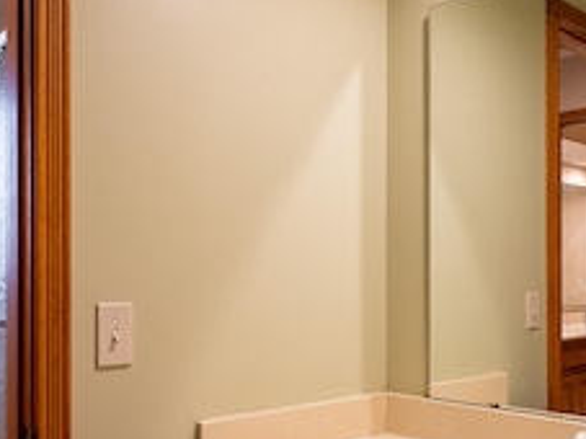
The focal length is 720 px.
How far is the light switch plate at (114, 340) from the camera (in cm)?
135.3
